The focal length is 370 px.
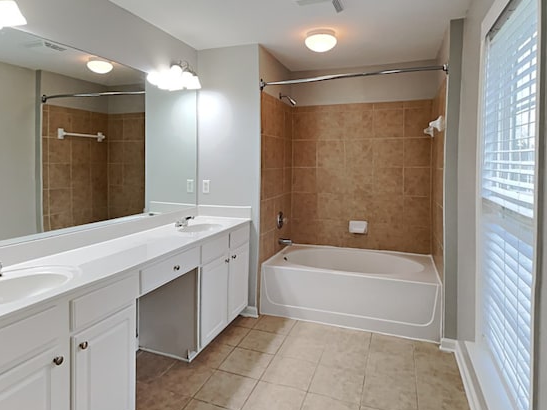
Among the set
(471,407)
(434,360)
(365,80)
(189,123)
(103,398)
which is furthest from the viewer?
(365,80)

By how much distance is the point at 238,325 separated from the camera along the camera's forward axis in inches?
121

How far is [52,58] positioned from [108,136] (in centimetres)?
55

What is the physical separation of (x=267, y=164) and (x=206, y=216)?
71cm

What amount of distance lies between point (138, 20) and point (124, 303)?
6.26ft

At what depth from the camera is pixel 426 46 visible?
3.14m

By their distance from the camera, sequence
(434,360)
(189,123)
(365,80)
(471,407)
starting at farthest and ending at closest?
(365,80)
(189,123)
(434,360)
(471,407)

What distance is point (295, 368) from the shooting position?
8.00 feet

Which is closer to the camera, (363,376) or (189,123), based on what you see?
(363,376)

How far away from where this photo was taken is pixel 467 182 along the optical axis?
234 centimetres

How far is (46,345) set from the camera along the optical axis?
1308 millimetres

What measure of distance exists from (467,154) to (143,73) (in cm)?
224

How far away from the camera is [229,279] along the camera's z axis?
2835mm

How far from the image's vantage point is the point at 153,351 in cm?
261

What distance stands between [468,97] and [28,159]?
2551 millimetres

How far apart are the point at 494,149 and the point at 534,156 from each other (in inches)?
27.8

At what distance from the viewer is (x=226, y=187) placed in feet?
10.5

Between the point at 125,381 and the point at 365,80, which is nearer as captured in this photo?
the point at 125,381

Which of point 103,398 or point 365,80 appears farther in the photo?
point 365,80

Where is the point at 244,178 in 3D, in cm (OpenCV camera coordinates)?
(-25, -22, 313)

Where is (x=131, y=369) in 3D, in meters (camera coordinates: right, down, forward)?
(-0.68, 0.79, 1.76)

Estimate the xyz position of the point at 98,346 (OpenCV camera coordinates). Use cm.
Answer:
(-74, 60, 155)

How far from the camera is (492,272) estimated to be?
6.01ft
